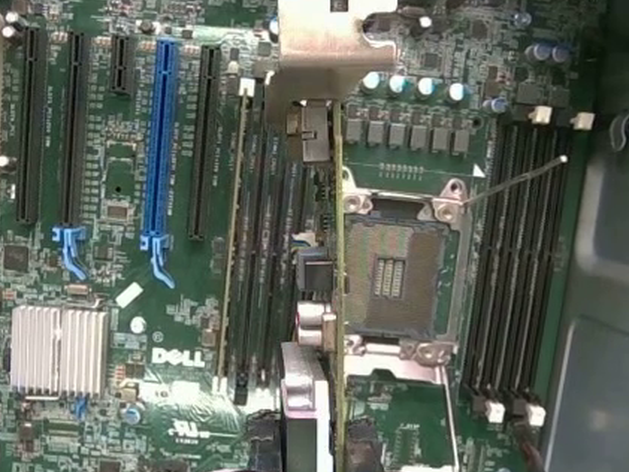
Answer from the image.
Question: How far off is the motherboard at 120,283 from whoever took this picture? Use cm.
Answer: 28.1

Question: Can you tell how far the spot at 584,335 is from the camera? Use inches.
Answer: 11.3

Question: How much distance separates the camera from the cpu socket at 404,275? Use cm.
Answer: 29.4

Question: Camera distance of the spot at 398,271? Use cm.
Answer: 29.3

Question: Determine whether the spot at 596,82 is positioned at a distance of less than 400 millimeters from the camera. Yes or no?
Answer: Yes

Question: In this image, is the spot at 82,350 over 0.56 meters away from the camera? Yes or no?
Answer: No

